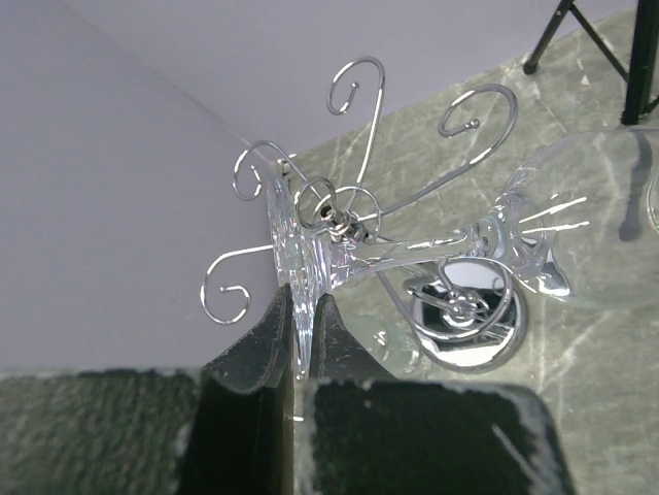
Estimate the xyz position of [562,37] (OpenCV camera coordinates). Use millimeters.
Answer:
(340, -308, 578)

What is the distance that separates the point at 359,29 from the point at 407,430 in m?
0.634

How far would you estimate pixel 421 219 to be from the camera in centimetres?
60.9

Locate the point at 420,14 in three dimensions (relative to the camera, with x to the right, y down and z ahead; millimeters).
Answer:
(128, -324, 551)

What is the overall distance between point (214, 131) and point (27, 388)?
0.741m

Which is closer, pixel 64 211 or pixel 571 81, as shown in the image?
pixel 64 211

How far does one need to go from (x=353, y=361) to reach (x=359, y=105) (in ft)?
2.242

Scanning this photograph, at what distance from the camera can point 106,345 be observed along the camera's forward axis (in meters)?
0.450

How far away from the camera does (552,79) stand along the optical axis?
0.567m

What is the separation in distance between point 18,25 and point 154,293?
34.8 cm

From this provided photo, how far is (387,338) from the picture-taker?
0.573 metres

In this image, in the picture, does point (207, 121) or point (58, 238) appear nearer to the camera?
point (58, 238)

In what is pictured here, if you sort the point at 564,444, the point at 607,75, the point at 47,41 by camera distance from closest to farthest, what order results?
the point at 564,444 → the point at 47,41 → the point at 607,75

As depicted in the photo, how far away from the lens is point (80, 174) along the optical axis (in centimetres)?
47.9

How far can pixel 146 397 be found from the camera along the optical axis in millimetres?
33

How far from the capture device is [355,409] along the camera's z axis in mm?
32

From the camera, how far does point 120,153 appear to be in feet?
1.757
